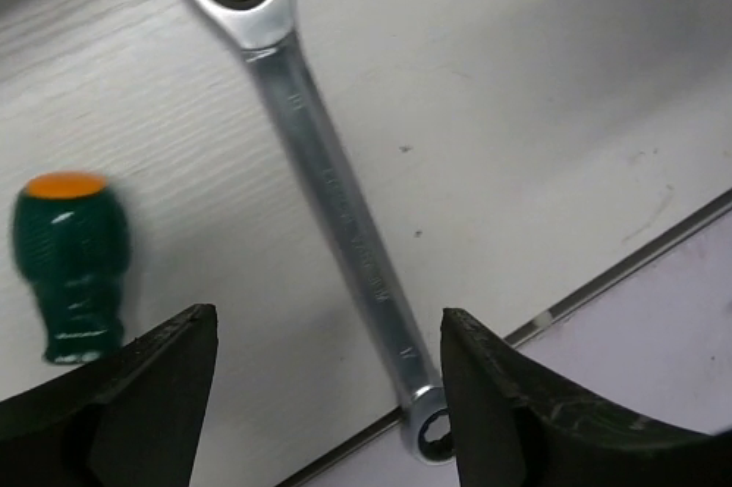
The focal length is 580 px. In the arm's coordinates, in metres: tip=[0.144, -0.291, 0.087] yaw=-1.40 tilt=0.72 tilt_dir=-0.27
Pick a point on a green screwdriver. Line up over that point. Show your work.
Green screwdriver: pixel (69, 266)
Going straight down, the gripper lands at: (264, 254)
Gap right in the picture: about -0.064 m
Gap up in the picture: about 0.007 m (measured in the arm's xy plane; from this camera angle, the point appears below the landing spot)
Picture right, in the arm's axes = (cos(yaw), sin(yaw)) = (cos(-1.40), sin(-1.40)) = (0.170, -0.985)
Picture up, in the arm's axes = (-sin(yaw), cos(yaw)) = (0.985, 0.170)
Move = gap right * picture right + gap up * picture up = -0.064 * (0.170, -0.985) + 0.007 * (0.985, 0.170) = (-0.004, 0.064) m
Target = tip + move = (0.144, -0.291) + (-0.004, 0.064) = (0.140, -0.227) m
Distance to move = sqrt((-0.004)^2 + 0.064^2) = 0.064 m
Lined up before moving (within 0.02 m)? 0.064 >= 0.02, so no
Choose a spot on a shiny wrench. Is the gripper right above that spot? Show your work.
Shiny wrench: pixel (316, 162)
Going straight down, the gripper lands at: (264, 254)
Gap right in the picture: about 0.019 m
Gap up in the picture: about 0.034 m
Picture right, in the arm's axes = (cos(yaw), sin(yaw)) = (cos(-1.40), sin(-1.40)) = (0.170, -0.985)
Picture up, in the arm's axes = (-sin(yaw), cos(yaw)) = (0.985, 0.170)
Move = gap right * picture right + gap up * picture up = 0.019 * (0.170, -0.985) + 0.034 * (0.985, 0.170) = (0.037, -0.013) m
Target = tip + move = (0.144, -0.291) + (0.037, -0.013) = (0.181, -0.304) m
Distance to move = sqrt(0.037^2 + (-0.013)^2) = 0.039 m
Lined up (within 0.02 m)? 0.039 >= 0.02, so no
